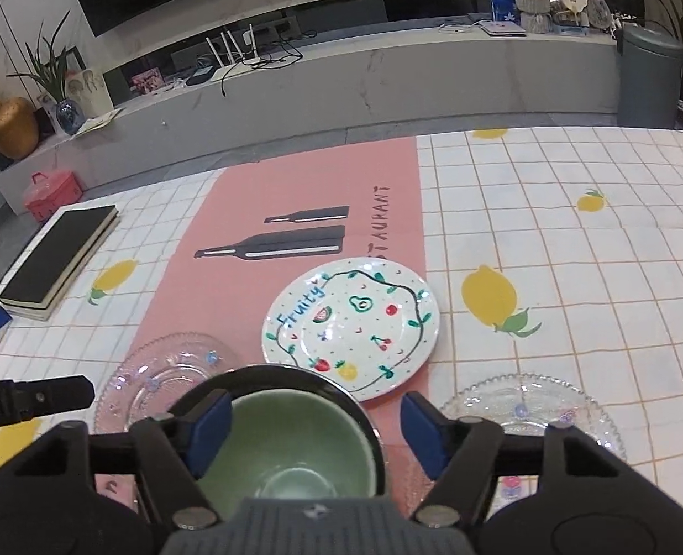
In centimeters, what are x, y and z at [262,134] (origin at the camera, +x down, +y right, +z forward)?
(-57.5, -30.9, 157.6)

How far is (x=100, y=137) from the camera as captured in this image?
1.594 m

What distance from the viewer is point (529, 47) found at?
1.207 metres

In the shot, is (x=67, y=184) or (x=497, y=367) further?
(x=67, y=184)

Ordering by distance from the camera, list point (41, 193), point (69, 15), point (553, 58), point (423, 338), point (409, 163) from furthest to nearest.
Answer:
point (41, 193)
point (69, 15)
point (553, 58)
point (409, 163)
point (423, 338)

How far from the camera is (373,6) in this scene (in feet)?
4.697

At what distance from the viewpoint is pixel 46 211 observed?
5.490 feet

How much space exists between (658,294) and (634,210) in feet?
0.400

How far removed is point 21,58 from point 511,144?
234.1 cm

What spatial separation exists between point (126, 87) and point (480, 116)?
1624 millimetres

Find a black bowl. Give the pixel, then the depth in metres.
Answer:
(348,402), 0.196 metres

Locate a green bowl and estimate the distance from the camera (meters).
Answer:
(290,448), 0.207 meters

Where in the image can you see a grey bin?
(650, 76)

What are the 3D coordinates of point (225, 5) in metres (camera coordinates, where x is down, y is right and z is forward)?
(-1.136, -0.458, 1.404)

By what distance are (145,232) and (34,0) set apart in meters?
1.904

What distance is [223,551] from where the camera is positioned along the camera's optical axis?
0.045m

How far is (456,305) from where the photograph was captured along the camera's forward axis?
34.1 centimetres

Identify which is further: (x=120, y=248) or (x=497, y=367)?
(x=120, y=248)

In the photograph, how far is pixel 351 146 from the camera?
1.887 ft

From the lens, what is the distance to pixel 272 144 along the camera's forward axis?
157.9 cm
